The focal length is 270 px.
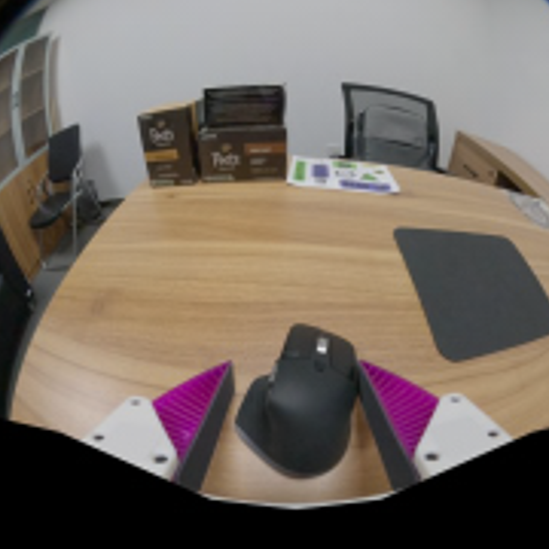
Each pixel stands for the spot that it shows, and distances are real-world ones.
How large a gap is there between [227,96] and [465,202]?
479mm

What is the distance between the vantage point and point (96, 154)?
5.169 feet

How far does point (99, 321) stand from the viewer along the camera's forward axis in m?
0.240

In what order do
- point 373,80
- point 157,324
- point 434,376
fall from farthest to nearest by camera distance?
point 373,80
point 157,324
point 434,376

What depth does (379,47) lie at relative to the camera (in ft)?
3.255

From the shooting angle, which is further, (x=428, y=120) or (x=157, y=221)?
(x=428, y=120)

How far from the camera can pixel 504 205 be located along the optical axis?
1.393ft

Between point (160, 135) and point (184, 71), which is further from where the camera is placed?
point (184, 71)

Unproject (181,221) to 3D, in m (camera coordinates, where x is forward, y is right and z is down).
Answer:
(0.363, -0.135, -0.075)

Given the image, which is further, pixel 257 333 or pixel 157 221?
pixel 157 221

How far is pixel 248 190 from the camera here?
1.382 feet

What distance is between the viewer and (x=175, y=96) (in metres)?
1.316

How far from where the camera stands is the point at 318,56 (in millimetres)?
1105

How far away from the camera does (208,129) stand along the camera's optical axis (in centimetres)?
38.0

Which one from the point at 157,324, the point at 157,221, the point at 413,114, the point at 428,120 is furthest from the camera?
the point at 428,120

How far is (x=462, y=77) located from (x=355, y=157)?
3.981 feet

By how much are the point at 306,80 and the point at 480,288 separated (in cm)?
149.0

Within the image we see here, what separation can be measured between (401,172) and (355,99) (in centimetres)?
55.6

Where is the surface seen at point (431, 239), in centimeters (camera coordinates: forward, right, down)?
(32.3, 21.7, -4.8)

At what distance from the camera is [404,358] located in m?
0.209

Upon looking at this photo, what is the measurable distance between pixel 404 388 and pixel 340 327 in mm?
121

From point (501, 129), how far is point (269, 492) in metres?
2.191

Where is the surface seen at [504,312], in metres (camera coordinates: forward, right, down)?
(0.227, 0.273, 0.049)
